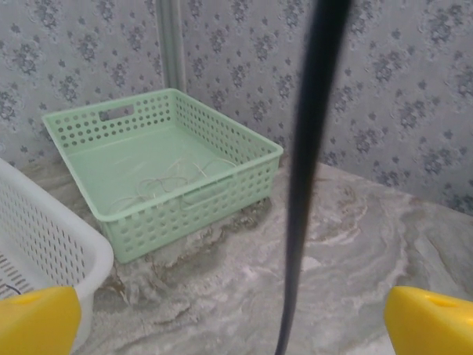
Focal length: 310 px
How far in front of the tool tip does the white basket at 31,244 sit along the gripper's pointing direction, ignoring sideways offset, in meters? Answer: 0.202 meters
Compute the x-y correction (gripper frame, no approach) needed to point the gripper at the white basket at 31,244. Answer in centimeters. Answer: left: 21.6 centimeters / down: 12.7 centimeters
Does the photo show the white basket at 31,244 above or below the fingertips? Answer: above
